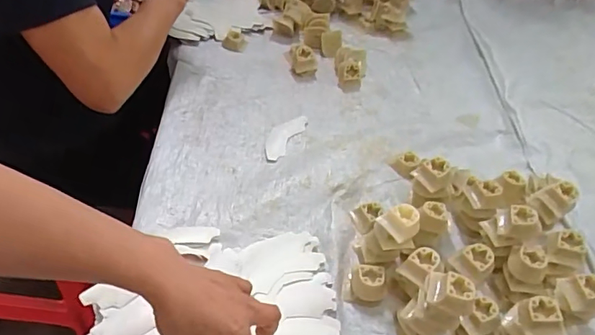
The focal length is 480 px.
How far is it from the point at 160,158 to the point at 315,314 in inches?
12.96

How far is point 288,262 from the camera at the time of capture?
59.7 cm

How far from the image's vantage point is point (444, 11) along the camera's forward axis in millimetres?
1160

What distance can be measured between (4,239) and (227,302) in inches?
6.69

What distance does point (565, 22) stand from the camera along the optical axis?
1.231 m

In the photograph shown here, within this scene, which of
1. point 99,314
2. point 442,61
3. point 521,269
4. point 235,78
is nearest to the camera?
point 99,314

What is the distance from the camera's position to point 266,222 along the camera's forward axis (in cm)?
65.7

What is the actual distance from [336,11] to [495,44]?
1.140 ft

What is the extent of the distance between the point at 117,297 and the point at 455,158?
578 mm

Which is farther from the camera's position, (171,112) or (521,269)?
(171,112)

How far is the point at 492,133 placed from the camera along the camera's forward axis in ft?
2.802

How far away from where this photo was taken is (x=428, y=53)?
1067 mm

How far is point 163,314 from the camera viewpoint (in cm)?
35.7

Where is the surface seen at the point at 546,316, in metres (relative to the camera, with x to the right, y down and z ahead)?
(0.267, 0.161, 0.537)

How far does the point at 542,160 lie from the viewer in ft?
2.683

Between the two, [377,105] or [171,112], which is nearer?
[171,112]

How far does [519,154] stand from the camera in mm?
821

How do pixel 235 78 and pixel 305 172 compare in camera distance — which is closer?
pixel 305 172

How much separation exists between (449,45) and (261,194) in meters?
0.631

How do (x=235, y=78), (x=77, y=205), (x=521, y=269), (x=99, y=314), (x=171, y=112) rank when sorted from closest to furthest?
1. (x=77, y=205)
2. (x=99, y=314)
3. (x=521, y=269)
4. (x=171, y=112)
5. (x=235, y=78)

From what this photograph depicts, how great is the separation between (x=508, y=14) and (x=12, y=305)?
1338 millimetres

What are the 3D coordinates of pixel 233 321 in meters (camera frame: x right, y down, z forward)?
(-0.051, 0.123, 0.378)

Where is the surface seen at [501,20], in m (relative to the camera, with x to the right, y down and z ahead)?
(0.469, -0.338, 1.174)
